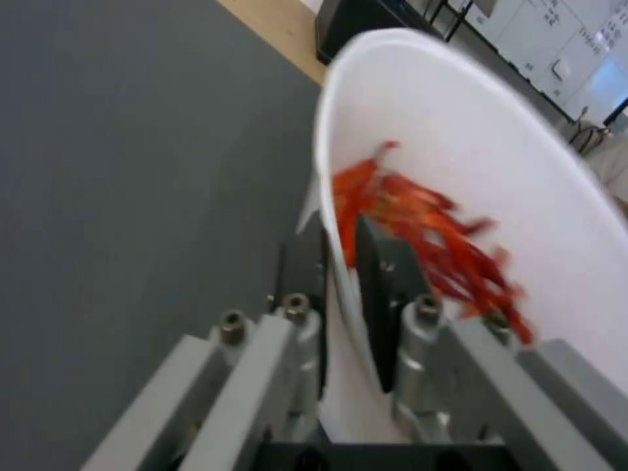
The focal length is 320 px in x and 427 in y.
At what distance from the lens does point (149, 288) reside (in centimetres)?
16.1

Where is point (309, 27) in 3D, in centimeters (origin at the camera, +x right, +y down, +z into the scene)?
(-0.7, -24.4, 48.9)

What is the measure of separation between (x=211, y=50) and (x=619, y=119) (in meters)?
3.430

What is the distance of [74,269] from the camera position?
0.147 metres

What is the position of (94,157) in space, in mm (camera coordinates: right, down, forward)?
(-126, -34, 180)

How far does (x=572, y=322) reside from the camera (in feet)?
0.656

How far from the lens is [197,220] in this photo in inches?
7.72

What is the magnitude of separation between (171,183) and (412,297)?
163 mm

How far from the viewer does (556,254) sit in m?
0.209

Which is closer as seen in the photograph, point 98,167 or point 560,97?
point 98,167

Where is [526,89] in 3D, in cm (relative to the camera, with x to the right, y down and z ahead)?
(177.5, -92.6, 261.4)

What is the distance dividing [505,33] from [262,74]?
2.642 meters

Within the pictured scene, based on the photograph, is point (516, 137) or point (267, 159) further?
point (267, 159)

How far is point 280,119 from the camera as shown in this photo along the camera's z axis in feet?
0.994

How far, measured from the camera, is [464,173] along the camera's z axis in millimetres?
231

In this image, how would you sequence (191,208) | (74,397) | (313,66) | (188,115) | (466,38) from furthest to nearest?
(466,38) > (313,66) > (188,115) > (191,208) > (74,397)

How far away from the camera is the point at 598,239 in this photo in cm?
19.8

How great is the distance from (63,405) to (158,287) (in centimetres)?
5.4

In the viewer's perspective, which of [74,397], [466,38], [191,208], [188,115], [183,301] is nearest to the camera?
[74,397]

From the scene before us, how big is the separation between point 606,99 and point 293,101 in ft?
10.605

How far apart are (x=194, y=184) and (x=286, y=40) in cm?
26.4

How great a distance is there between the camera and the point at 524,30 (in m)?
2.269

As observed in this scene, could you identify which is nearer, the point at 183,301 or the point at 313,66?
the point at 183,301
